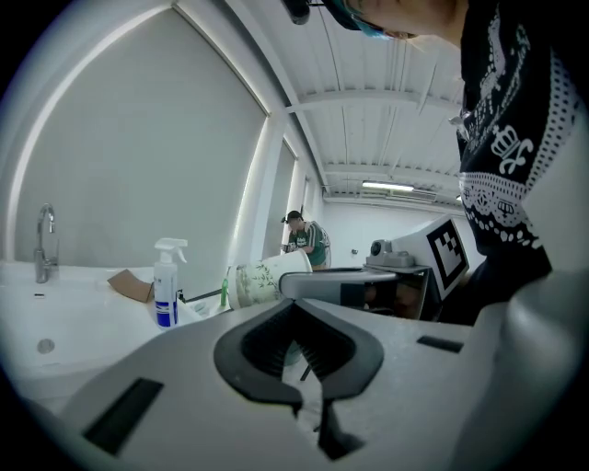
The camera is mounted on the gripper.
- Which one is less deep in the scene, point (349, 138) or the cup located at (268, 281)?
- the cup located at (268, 281)
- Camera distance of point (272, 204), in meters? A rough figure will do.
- around 1.90 meters
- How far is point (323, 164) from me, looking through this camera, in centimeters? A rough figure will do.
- around 301 centimeters
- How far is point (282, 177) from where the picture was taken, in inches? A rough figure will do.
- around 81 inches
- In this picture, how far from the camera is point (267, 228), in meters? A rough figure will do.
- around 1.84 meters
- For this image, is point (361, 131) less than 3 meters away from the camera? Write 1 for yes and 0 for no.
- 1
